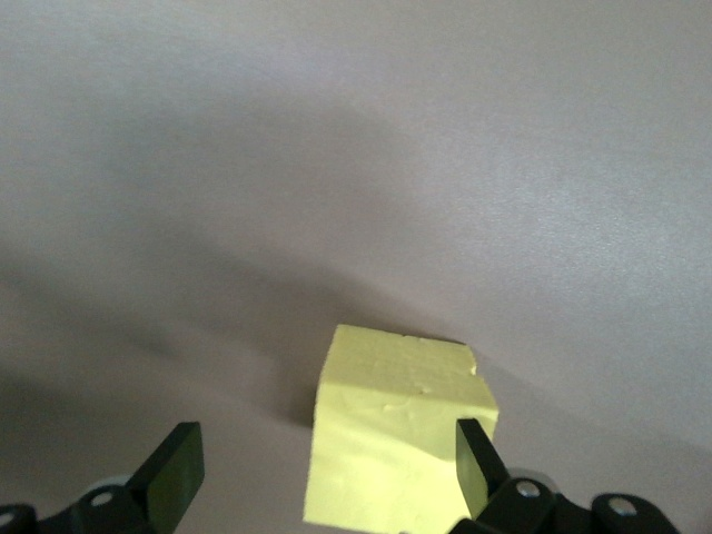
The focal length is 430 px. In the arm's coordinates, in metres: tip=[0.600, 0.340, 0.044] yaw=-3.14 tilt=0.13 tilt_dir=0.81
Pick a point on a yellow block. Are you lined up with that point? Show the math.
Yellow block: pixel (394, 438)
Going straight down, the gripper lands at: (330, 425)
Offset right in the picture ≈ 0.024 m
Offset up in the picture ≈ 0.006 m, ignoring height (the point only appears below the landing spot because of the viewpoint)
Picture right, in the arm's axes = (cos(yaw), sin(yaw)) = (cos(-3.14), sin(-3.14)) = (-1.000, -0.002)
Picture up, in the arm's axes = (-sin(yaw), cos(yaw)) = (0.002, -1.000)
Move = offset right × picture right + offset up × picture up = 0.024 × (-1.000, -0.002) + 0.006 × (0.002, -1.000) = (-0.024, -0.006) m
Goal = tip + move = (0.600, 0.340) + (-0.024, -0.006) = (0.576, 0.334) m
Distance to move = √((-0.024)² + (-0.006)²) = 0.025 m
Lined up (within 0.02 m)? 0.025 ≥ 0.02, so no
